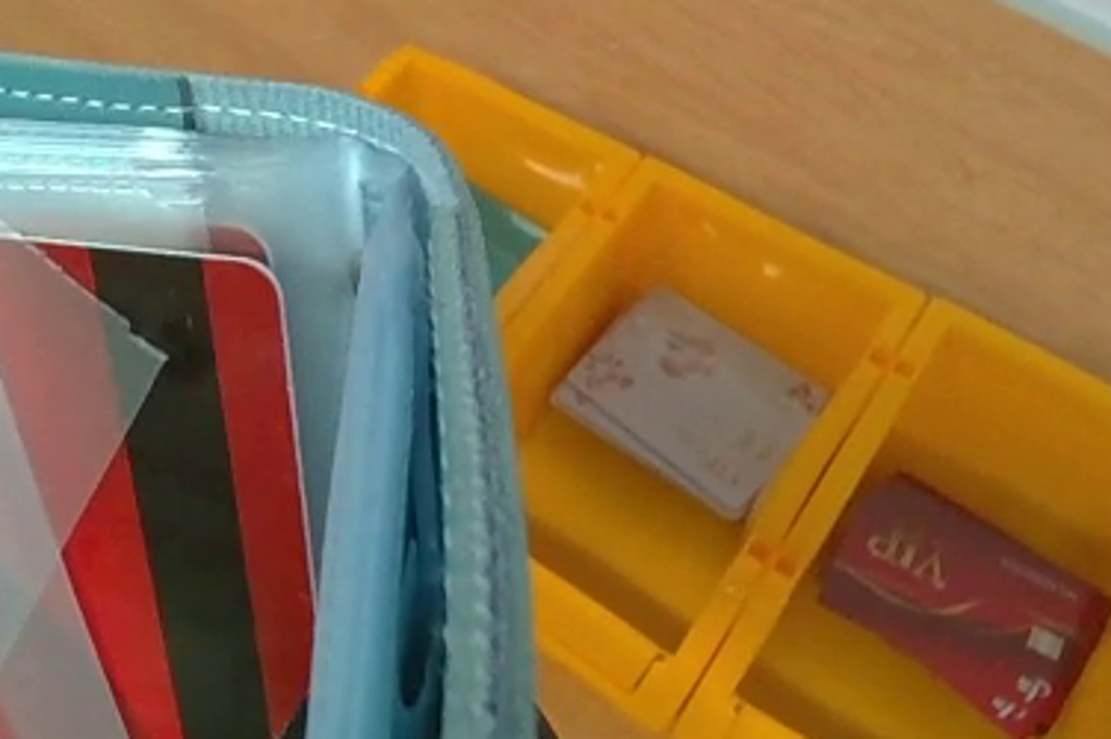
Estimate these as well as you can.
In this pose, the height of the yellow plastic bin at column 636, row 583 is 8 centimetres.
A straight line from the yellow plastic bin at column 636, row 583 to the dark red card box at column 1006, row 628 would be 13 centimetres long.
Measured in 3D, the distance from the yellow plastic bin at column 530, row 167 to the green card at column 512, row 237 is 3 centimetres.
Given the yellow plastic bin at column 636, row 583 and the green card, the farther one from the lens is the green card.
